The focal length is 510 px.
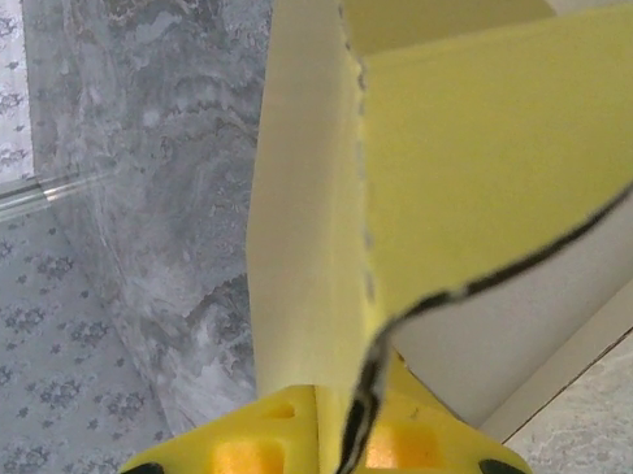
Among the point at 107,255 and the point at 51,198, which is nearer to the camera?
the point at 107,255

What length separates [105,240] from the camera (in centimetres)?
59.5

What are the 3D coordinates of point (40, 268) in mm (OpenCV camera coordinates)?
(-408, 46, 748)

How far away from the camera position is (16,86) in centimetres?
60.6

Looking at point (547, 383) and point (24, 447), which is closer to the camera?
point (547, 383)

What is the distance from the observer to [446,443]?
0.07m

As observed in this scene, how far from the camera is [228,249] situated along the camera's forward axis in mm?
355

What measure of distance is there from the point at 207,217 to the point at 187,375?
24.3 cm

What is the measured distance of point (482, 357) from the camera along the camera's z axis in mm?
208

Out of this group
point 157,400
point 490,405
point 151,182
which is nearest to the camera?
point 490,405

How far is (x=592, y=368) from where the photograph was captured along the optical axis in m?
0.17

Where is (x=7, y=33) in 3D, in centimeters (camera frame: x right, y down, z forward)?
(-33.7, -22.2, 53.7)

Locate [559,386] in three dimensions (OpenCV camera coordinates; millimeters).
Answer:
(89, 54, 187)

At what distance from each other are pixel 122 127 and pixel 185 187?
102 mm

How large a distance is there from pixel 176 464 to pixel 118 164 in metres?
0.44

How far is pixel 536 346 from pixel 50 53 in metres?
0.52

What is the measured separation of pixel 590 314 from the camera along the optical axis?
16.6 cm

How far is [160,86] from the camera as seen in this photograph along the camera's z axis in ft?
1.12

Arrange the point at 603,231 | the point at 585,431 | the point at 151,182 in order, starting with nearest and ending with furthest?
the point at 603,231, the point at 585,431, the point at 151,182

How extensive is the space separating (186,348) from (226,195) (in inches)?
9.32

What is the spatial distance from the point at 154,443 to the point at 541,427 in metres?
0.62

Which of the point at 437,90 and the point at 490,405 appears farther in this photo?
the point at 490,405

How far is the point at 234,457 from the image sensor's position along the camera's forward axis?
0.07 m
